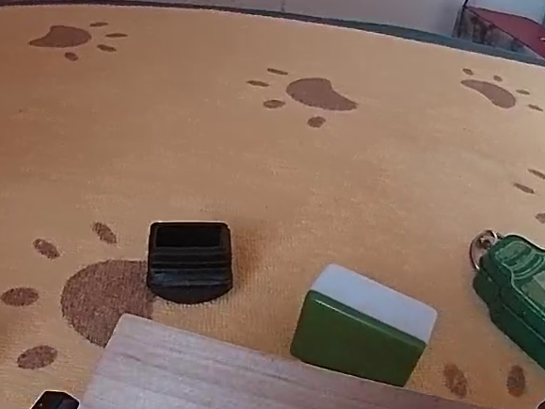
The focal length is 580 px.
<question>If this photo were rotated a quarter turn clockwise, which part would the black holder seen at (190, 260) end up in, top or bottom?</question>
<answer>Top.</answer>
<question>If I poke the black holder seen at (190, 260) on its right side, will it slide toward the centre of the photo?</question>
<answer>No.</answer>
